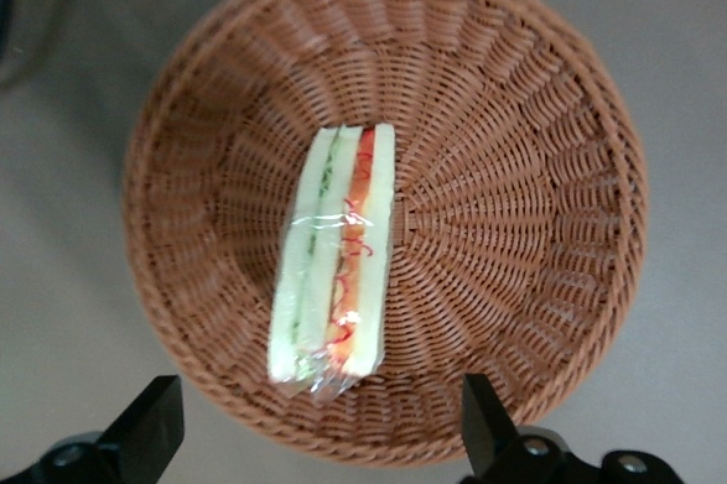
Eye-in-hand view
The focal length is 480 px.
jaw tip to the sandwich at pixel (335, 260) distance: 7.9 cm
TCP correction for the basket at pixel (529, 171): 10.2 cm to the right and 6.3 cm up
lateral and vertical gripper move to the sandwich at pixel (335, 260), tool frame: 1.1 cm to the left and 2.4 cm up
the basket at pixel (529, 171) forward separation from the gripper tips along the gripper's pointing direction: 14.5 cm
